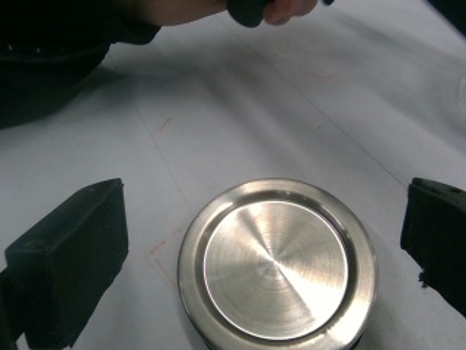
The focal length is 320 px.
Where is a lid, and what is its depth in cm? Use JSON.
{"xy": [277, 261], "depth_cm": 11.5}
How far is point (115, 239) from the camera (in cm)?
8.1
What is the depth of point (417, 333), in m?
0.111
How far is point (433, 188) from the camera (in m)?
0.081
